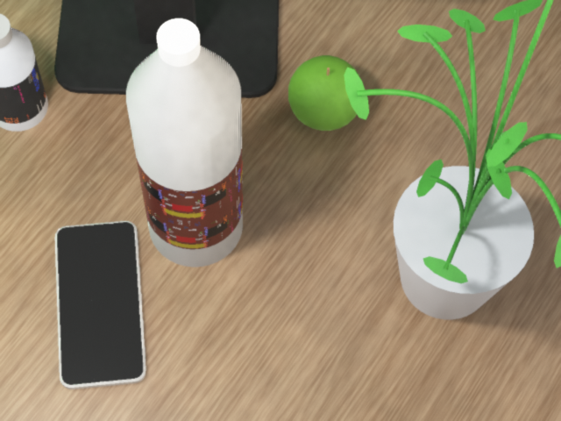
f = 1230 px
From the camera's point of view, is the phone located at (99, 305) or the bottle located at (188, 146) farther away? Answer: phone
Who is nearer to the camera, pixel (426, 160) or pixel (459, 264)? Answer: pixel (459, 264)
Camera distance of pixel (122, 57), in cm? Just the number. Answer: 121.5
